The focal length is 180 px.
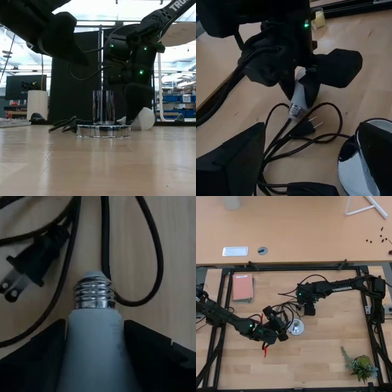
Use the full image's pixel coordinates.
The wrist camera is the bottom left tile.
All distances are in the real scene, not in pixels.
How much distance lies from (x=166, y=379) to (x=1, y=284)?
0.106 meters

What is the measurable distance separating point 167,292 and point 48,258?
9.5 centimetres

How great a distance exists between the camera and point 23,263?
4.11 inches

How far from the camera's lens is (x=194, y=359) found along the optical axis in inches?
2.53

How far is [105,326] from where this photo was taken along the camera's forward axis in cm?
9.2

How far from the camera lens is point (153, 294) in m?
0.142

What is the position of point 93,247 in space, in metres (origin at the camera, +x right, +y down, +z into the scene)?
(-0.004, -0.033, 0.127)

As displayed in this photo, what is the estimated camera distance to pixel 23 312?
0.388ft

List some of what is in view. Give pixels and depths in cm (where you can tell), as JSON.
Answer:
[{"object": "plug", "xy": [30, 263], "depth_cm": 10.5}, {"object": "bulb", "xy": [93, 333], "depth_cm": 9.0}, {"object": "black cord", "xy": [160, 261]}]

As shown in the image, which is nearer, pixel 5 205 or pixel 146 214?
pixel 5 205

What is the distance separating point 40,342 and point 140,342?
45mm

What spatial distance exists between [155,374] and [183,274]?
9.7cm

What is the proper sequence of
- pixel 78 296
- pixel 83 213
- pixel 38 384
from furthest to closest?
1. pixel 83 213
2. pixel 78 296
3. pixel 38 384

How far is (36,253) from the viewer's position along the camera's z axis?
0.350ft

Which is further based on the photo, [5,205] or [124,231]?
[124,231]

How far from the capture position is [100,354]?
0.281 feet

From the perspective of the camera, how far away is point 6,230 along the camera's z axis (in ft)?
0.363

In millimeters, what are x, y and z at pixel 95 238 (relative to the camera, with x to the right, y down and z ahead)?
(-2, -39, 126)
